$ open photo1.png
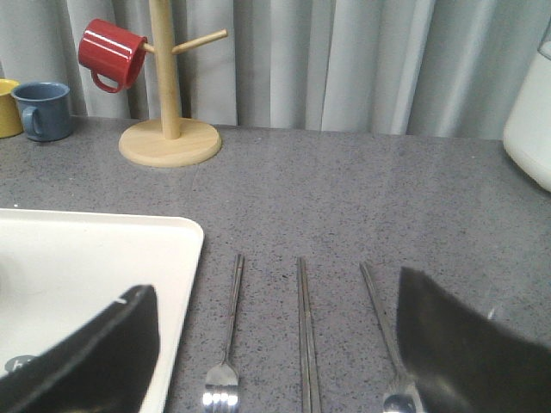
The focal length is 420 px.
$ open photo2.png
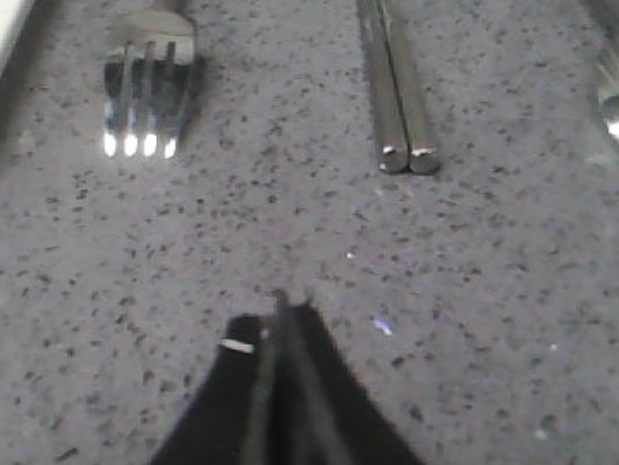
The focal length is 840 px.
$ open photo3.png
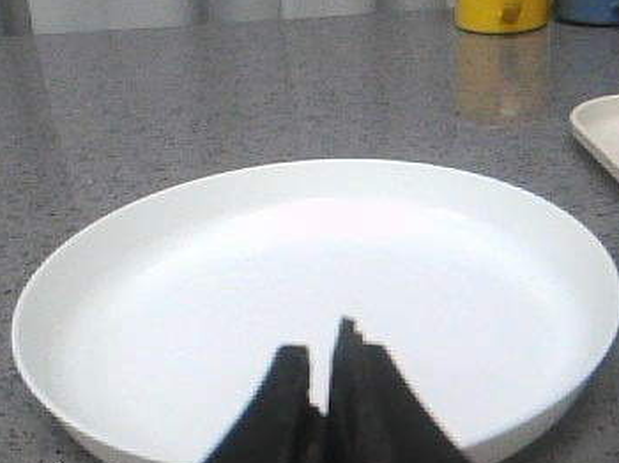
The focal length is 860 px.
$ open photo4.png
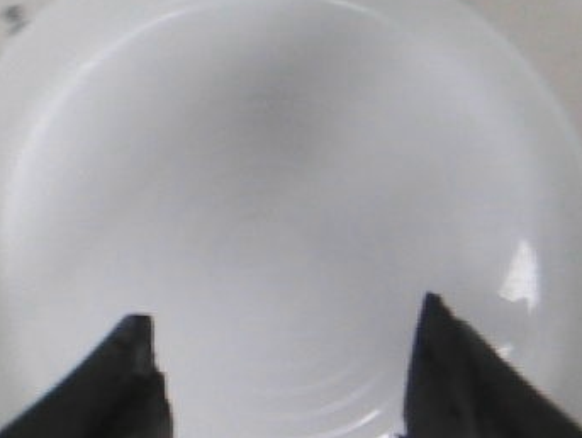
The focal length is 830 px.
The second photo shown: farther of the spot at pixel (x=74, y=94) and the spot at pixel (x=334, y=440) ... spot at pixel (x=74, y=94)
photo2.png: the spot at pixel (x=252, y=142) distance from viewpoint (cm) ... 21.3
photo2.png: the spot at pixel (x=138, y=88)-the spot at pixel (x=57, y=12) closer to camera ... spot at pixel (x=138, y=88)
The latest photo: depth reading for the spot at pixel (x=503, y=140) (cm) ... 23.4
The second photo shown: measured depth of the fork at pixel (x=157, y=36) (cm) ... 22.0
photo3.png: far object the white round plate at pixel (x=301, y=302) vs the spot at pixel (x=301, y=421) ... white round plate at pixel (x=301, y=302)
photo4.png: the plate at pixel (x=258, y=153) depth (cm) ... 24.2
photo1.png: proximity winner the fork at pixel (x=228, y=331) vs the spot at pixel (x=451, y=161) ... fork at pixel (x=228, y=331)
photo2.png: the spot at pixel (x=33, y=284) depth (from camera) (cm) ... 17.4
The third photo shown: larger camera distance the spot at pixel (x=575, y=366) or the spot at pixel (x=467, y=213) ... spot at pixel (x=467, y=213)
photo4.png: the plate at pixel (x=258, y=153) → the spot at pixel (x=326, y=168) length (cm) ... 2.0
